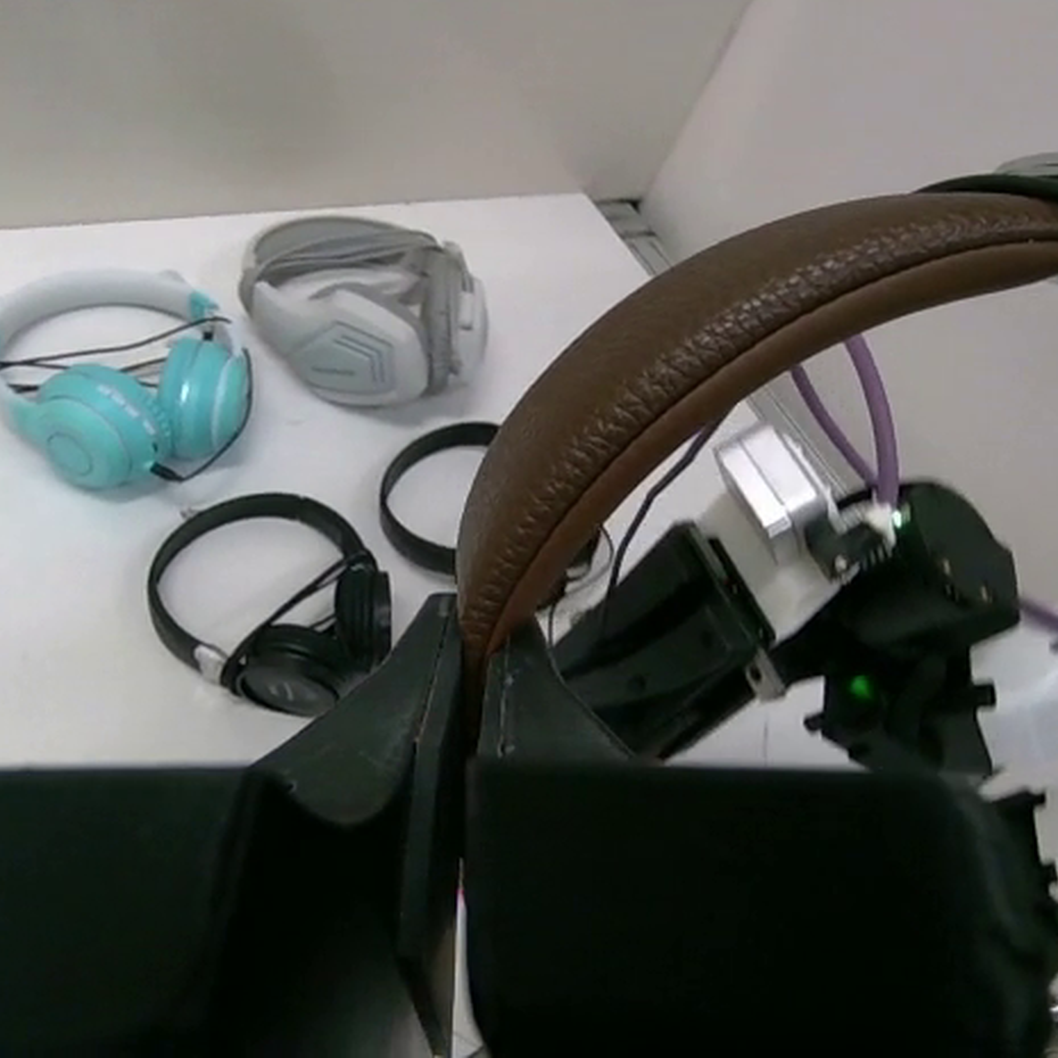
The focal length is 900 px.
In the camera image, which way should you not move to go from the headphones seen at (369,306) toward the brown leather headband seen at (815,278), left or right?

left

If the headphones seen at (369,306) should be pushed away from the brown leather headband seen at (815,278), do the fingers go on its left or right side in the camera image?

right

